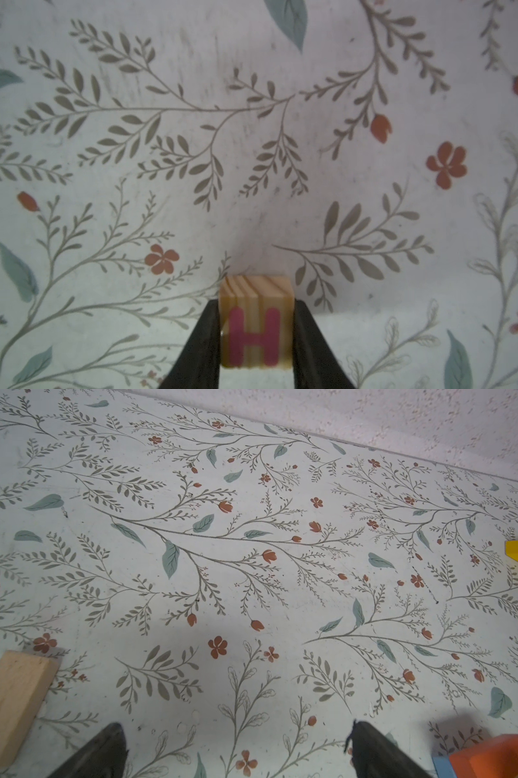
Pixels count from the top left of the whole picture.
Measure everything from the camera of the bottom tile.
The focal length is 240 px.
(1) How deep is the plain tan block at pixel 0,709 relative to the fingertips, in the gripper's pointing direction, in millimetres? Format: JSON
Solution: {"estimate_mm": 41}
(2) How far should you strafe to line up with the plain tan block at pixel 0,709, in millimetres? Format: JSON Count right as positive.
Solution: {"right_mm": -143}
